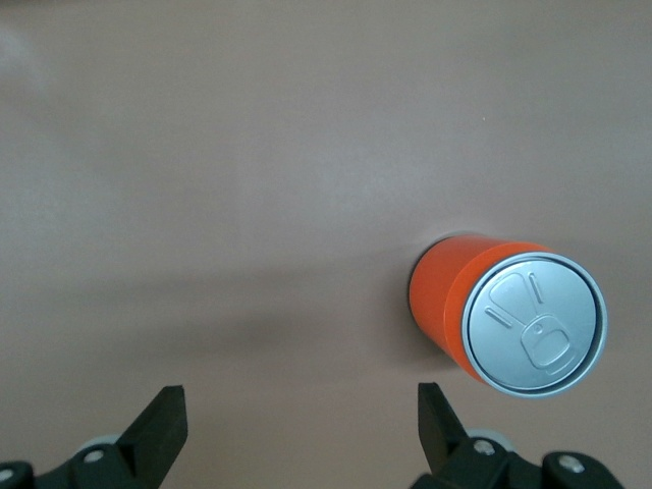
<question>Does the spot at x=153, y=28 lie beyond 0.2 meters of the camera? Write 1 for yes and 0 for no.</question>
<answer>1</answer>
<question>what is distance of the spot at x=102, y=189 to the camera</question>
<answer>0.592 meters, roughly.</answer>
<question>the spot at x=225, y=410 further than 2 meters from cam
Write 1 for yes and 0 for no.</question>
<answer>0</answer>
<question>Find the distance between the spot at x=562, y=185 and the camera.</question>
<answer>Around 0.619 meters.</answer>
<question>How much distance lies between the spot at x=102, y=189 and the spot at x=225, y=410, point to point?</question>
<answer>Roughly 0.394 meters.</answer>
